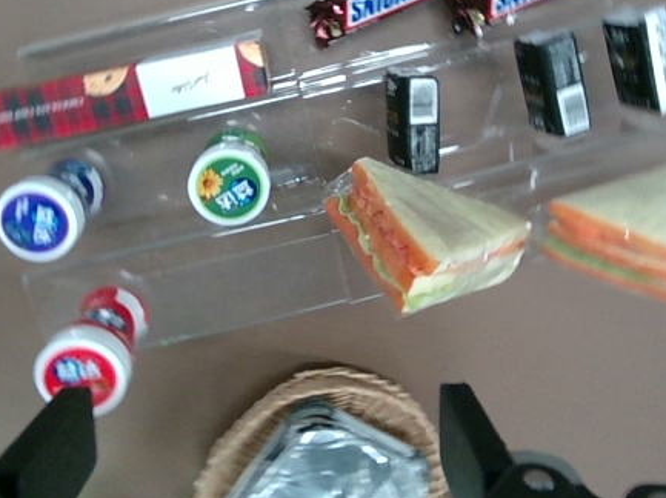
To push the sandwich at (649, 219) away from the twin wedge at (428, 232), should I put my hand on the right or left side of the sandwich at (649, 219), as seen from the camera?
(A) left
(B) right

(A) left

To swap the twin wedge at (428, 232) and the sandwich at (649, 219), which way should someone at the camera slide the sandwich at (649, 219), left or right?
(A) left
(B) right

(A) left

